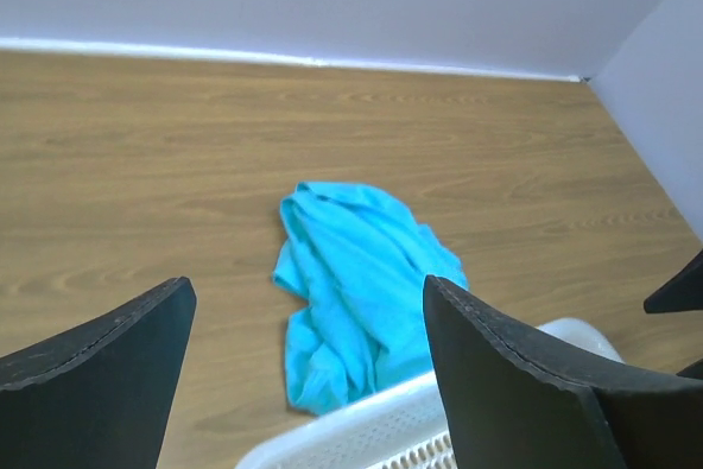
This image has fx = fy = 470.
> How far left or right of the fingertips is the cloth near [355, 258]? Don't use digits.
three centimetres right
> How far off is the white basket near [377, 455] from the hand's fingertips? Don't use digits.
thirty-one centimetres
> Advance the TCP 8 centimetres along its approach direction: would it remain short of the cloth? Reply YES or NO.
YES
